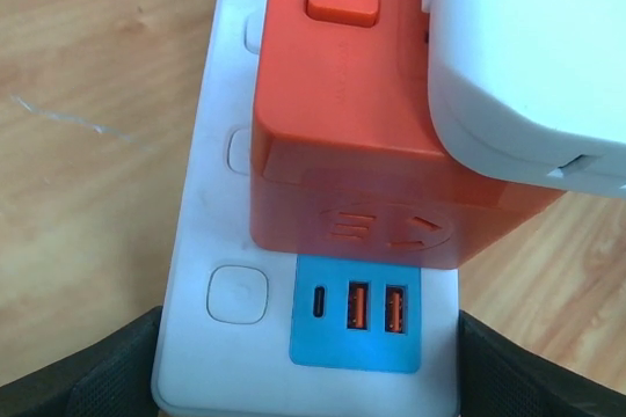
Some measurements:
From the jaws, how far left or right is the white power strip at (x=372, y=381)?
15 millimeters right
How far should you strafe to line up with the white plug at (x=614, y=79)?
41 millimeters right
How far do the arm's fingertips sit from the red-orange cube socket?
around 65 millimeters
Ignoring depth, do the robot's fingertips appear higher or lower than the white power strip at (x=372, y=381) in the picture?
higher
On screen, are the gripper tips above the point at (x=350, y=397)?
yes
